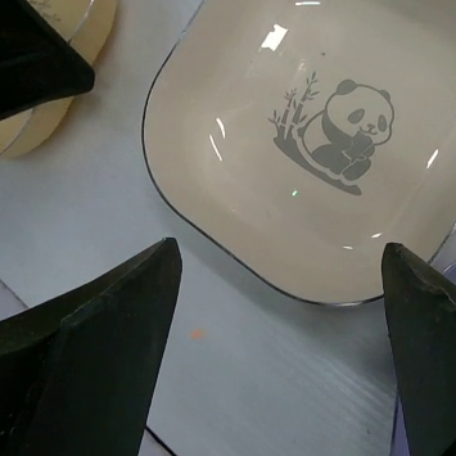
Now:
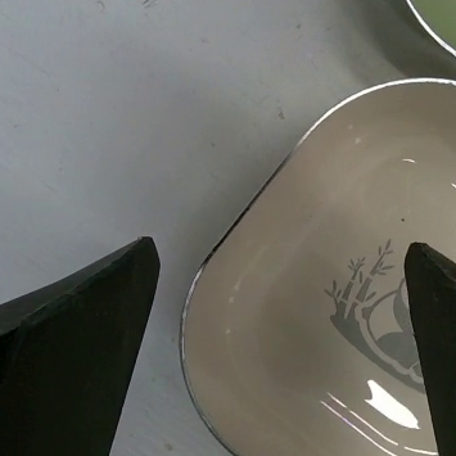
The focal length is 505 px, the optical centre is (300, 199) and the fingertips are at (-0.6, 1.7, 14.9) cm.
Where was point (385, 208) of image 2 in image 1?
[306, 46]
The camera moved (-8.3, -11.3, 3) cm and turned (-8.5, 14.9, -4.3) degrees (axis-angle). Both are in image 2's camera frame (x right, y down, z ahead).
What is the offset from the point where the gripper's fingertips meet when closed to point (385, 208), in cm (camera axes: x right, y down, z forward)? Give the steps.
In image 1: (306, 46)
Lens distortion: small
With the camera's turn undone = (306, 46) rotated by (8.5, -14.9, 4.3) degrees = (184, -51)
Parallax in y = -51 - 208 = -259 px
Pixels from centre = -51 - 199 = -250 px
Depth = (focal length * move down - pixels from centre * move ahead) / parallax = (505 * (-11.3) - (-250) * 3) / (-259) = (-5706.5 - (-750)) / (-259) = -4956.5 / (-259) = 19.1 cm
Right of the camera = (x - centre x) * depth / focal length = (385 - 300) * 19.1 / 505 = 3.2 cm
Down from the camera = (y - centre y) * depth / focal length = (208 - 199) * 19.1 / 505 = 0.3 cm
Offset = (right, down, depth) - fingertips = (3.2, 0.3, 19.1) - (-0.6, 1.7, 14.9) = (3.8, -1.4, 4.2) cm
Between the fingers? no
